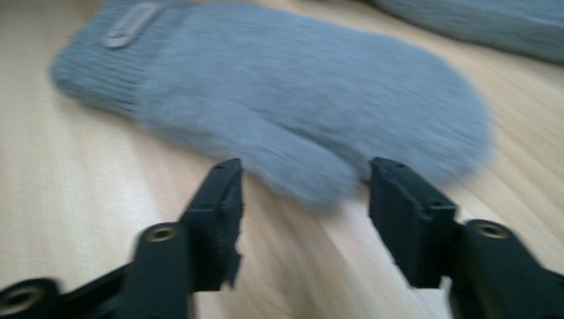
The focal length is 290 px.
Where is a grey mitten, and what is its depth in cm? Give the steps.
Location: (266, 87)
Endpoints: (64, 49), (485, 156)
Apparent span = √((485 − 64)² + (156 − 49)²) = 434 px
Physical span ≈ 21.9 cm
Distance = focal length × physical span / apparent span = 290 × 21.9 / 434 = 14.6 cm
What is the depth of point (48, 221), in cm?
13.5
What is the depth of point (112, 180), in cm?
14.4
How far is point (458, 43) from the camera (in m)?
0.19
